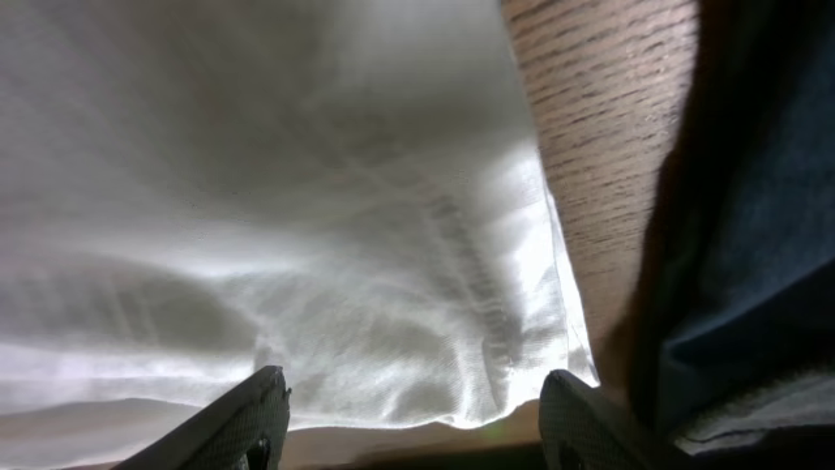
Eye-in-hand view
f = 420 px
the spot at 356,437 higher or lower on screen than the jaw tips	lower
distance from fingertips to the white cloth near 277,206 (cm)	4.9
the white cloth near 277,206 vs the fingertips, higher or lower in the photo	higher
